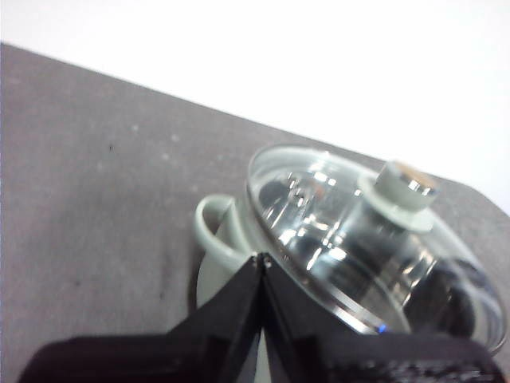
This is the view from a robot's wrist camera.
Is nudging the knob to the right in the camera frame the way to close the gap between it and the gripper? no
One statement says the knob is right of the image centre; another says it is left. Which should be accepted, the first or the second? the first
